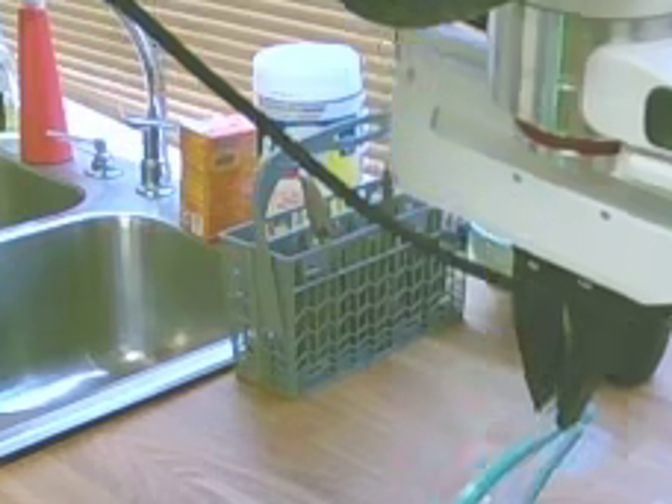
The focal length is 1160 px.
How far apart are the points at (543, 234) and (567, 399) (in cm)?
9.1
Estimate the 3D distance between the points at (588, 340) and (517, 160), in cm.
8.9
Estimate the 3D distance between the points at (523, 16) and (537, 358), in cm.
18.1
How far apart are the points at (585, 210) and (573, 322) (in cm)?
6.4
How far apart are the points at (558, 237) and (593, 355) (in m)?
0.073
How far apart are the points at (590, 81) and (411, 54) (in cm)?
11.3
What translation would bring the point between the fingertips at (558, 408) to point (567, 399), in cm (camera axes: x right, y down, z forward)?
0.1, -0.4, -2.5
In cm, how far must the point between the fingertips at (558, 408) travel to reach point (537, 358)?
3.7
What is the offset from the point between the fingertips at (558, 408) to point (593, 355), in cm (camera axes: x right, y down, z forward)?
1.2, -2.5, -3.4
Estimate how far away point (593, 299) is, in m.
0.511
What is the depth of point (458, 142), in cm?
50.9
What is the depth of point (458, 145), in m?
0.510
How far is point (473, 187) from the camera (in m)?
0.516
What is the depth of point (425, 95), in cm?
50.8
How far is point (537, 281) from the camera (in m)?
0.529
